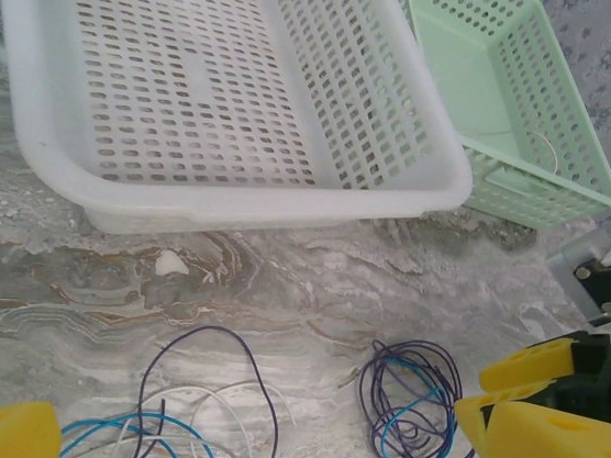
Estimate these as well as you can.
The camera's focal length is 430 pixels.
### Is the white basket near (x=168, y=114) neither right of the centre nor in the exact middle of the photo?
Yes

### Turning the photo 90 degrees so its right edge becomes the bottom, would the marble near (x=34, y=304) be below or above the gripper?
Above

